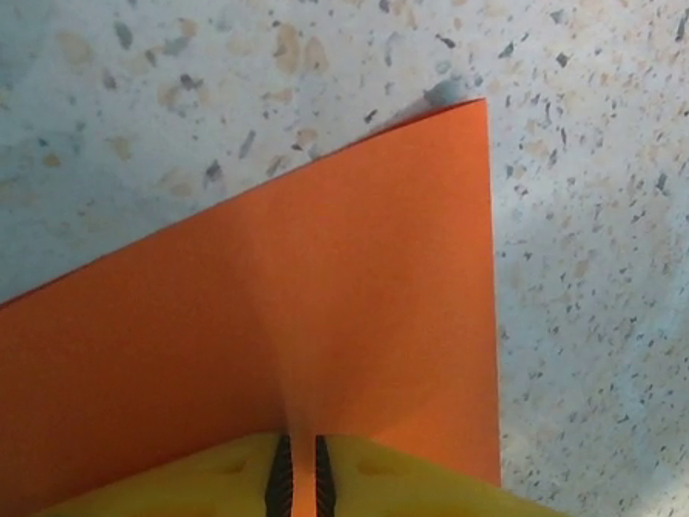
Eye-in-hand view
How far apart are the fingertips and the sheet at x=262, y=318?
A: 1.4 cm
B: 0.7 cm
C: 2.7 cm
C
